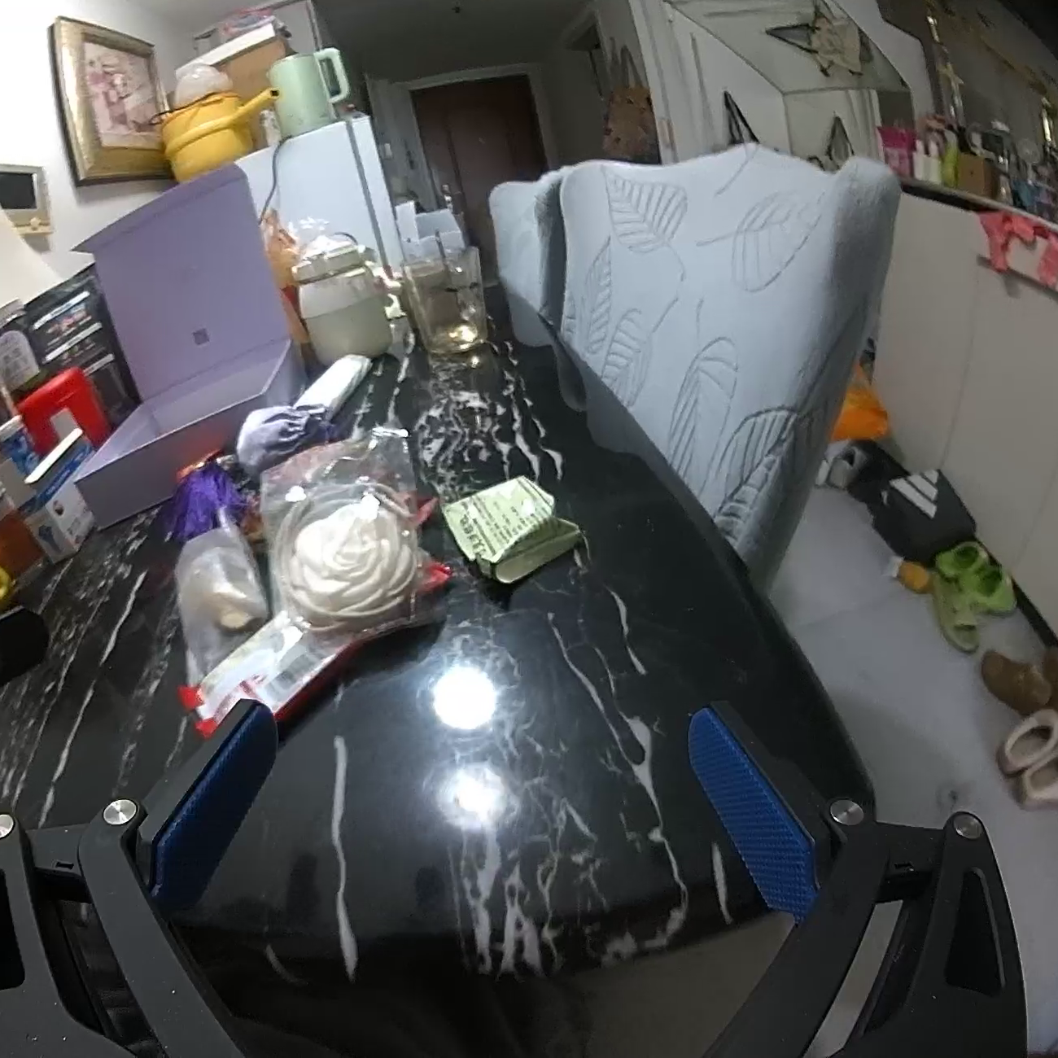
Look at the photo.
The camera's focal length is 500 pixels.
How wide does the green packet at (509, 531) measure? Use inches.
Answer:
2.0 in.
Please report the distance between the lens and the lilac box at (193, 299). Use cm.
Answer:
47.6 cm.
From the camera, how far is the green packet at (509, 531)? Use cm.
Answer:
23.8 cm.
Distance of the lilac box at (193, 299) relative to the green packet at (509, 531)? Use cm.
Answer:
52.8 cm.
